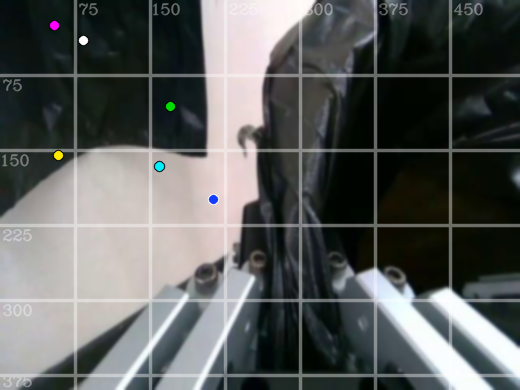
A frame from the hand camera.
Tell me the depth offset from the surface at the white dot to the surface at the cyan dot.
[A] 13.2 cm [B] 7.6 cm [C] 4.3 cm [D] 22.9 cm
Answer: [A]
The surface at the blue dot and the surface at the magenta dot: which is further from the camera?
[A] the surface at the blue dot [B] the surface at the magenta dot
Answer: [A]
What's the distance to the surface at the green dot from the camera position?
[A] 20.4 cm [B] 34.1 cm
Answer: [B]
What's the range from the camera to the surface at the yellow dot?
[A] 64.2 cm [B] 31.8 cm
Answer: [B]
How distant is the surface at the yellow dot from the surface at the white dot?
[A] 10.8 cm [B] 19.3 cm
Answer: [A]
